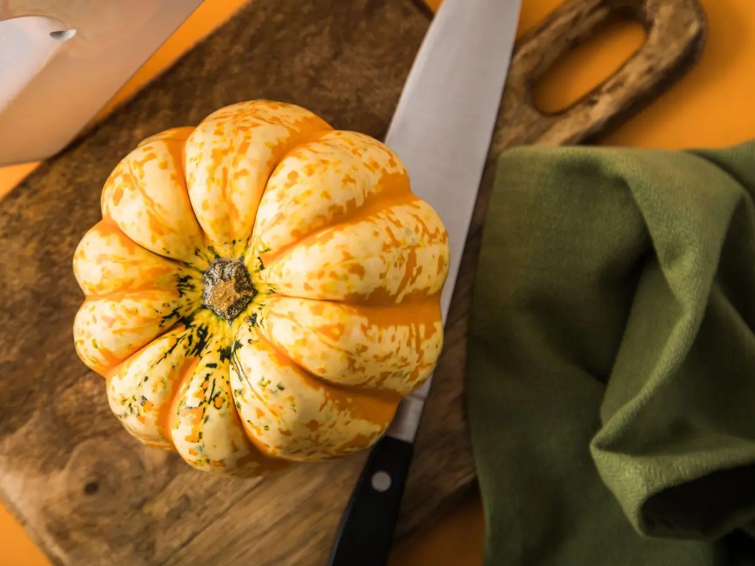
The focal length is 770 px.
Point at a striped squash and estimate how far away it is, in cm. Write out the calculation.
Pixel: (260, 288)
Edges: (109, 385), (411, 194)
Size in pixels = sqrt((411 - 109)^2 + (385 - 194)^2) = 357 px
Real size: about 13.0 cm
Distance from the camera = focal length * real size / size in pixels = 770 * 13.0 / 357 = 28.0 cm
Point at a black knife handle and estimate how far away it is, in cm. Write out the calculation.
Pixel: (373, 507)
Edges: (352, 565), (398, 439)
Size in pixels = sqrt((398 - 352)^2 + (565 - 439)^2) = 134 px
Real size: about 5.8 cm
Distance from the camera = focal length * real size / size in pixels = 770 * 5.8 / 134 = 33.3 cm
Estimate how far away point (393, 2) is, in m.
0.38
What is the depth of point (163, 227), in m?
0.28
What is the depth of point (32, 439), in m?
0.37
